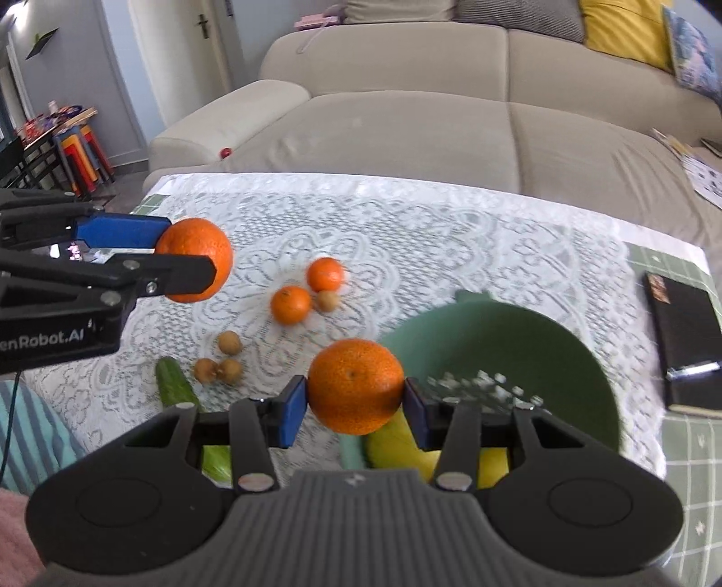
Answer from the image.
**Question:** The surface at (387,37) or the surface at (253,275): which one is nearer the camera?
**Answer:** surface at (253,275)

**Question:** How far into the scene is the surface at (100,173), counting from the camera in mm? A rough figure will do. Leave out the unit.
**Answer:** 2036

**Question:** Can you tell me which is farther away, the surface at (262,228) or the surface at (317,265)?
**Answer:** surface at (262,228)

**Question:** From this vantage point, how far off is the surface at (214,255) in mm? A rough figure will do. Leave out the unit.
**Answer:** 155

